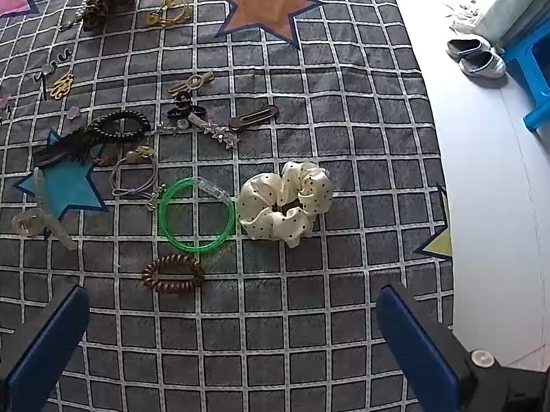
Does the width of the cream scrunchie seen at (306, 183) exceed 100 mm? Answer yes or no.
no
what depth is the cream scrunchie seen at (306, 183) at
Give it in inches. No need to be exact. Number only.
12
